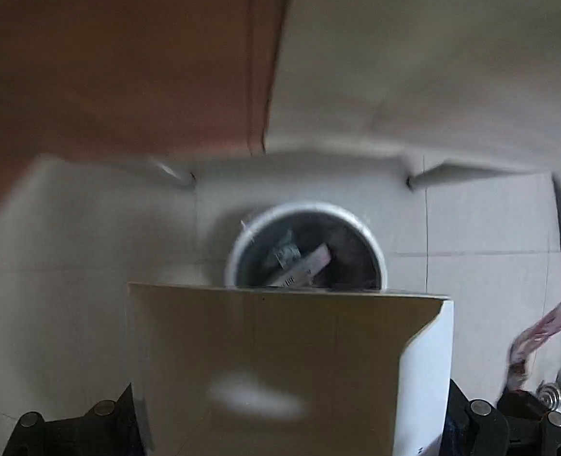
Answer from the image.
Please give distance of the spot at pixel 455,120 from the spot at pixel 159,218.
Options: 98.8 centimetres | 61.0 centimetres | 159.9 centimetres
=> 61.0 centimetres
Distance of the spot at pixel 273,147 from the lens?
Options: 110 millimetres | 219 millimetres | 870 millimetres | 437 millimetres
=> 219 millimetres
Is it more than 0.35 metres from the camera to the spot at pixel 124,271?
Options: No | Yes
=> Yes
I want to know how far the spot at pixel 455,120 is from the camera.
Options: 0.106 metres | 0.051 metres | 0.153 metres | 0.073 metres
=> 0.153 metres
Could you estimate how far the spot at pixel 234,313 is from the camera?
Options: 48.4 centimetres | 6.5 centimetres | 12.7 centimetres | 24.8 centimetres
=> 6.5 centimetres
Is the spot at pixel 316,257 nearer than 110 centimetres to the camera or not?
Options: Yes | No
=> Yes
